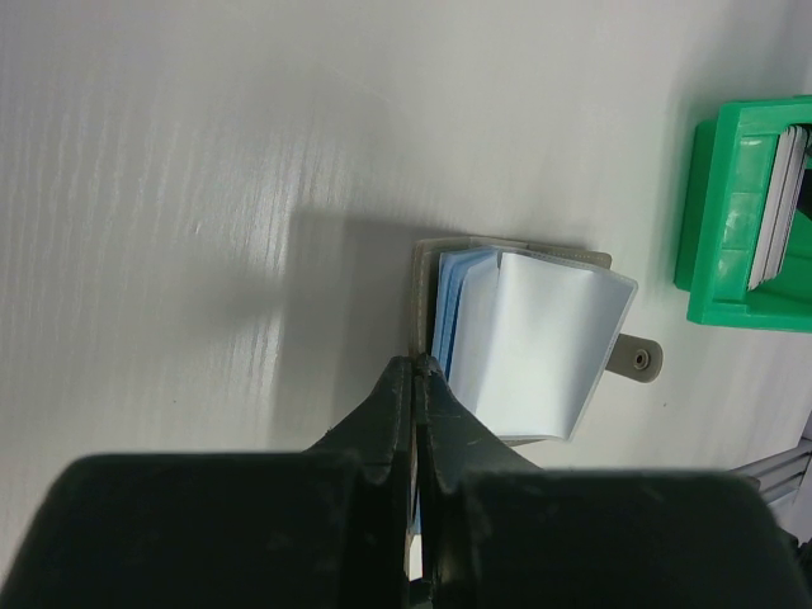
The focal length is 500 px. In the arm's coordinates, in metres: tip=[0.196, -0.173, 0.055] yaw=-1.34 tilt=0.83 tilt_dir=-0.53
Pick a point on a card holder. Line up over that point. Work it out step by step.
Card holder: at (533, 335)
Spot straight below the gripper: (347, 330)
Gap right in the image ≈ 0.067 m
Gap up in the image ≈ -0.009 m
Image right, in the arm's axes = (cos(yaw), sin(yaw)) = (cos(-1.34), sin(-1.34)) = (0.229, -0.973)
Image up, in the arm's axes = (-sin(yaw), cos(yaw)) = (0.973, 0.229)
Move = gap right * image right + gap up * image up = 0.067 * (0.229, -0.973) + (-0.009) * (0.973, 0.229) = (0.007, -0.067) m
Goal = tip + move = (0.196, -0.173) + (0.007, -0.067) = (0.203, -0.240) m
Distance to move = sqrt(0.007^2 + (-0.067)^2) = 0.067 m
Lined up before moving (within 0.02 m)? 0.067 >= 0.02, so no
